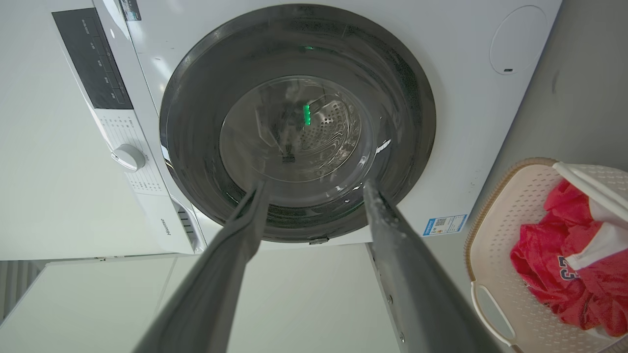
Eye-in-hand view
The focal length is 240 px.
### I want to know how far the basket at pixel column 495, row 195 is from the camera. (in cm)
42 cm

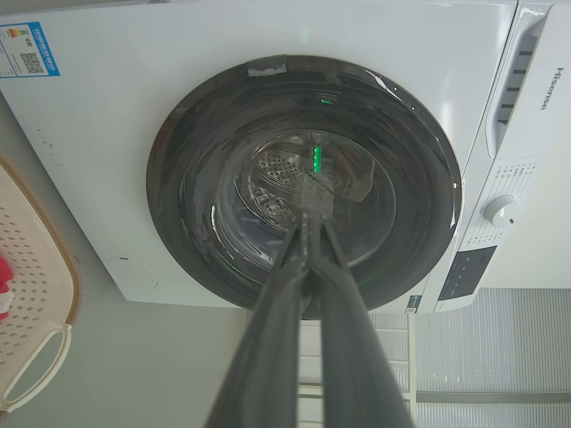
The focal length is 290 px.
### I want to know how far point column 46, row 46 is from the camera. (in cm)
40 cm

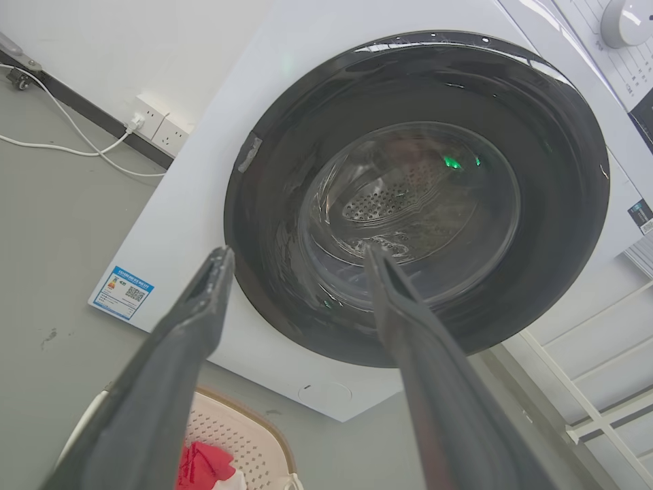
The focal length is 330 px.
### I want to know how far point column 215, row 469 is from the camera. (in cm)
50 cm

